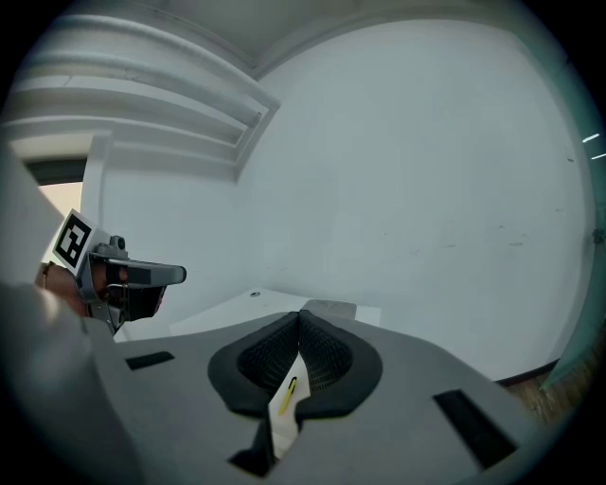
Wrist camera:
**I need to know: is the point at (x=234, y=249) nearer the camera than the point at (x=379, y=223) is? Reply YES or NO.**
NO.

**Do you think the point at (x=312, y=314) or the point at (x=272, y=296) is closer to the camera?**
The point at (x=312, y=314) sits closer.

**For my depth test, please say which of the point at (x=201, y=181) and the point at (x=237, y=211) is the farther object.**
I think the point at (x=237, y=211).

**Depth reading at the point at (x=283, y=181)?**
That's 32.0 inches.

